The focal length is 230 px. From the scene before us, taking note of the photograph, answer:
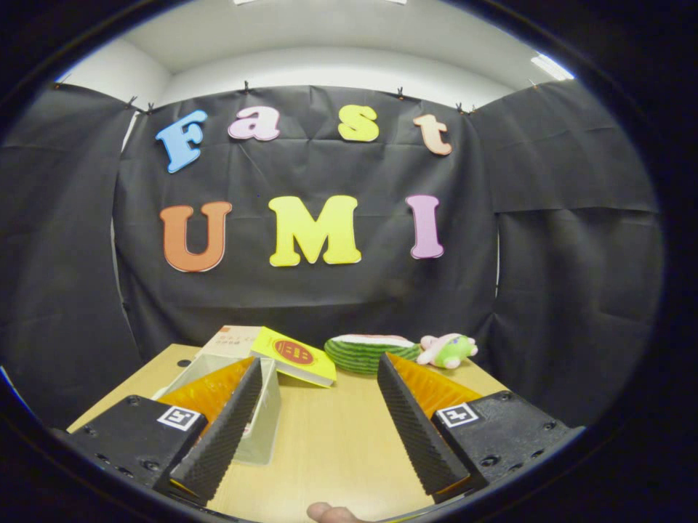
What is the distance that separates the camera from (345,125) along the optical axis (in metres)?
0.89

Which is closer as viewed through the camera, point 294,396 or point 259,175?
point 294,396

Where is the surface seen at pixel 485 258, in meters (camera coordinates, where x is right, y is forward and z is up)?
(0.645, 0.964, 0.015)

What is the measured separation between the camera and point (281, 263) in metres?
0.85

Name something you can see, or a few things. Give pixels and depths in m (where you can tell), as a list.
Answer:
- watermelon-slice toy [368,352]: 0.626 m
- pale carton [230,341]: 0.632 m
- clear storage box [265,428]
- wooden table [324,443]
- yellow booklet [295,357]: 0.607 m
- small plush toy [448,350]: 0.634 m

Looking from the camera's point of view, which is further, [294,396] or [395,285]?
[395,285]

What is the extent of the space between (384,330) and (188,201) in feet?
3.38

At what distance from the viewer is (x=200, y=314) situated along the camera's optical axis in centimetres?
78.4

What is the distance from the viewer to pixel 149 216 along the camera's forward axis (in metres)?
0.73

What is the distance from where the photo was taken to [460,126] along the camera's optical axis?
98.0 centimetres

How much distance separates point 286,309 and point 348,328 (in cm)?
26.1

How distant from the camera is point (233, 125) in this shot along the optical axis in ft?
2.58

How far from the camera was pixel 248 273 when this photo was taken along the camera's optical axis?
830mm

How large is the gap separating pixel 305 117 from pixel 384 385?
1.14 m

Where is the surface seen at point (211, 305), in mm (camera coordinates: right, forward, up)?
(-539, 796, -202)

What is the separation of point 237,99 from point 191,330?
50.95 inches

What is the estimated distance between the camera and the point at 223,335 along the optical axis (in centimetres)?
67.2
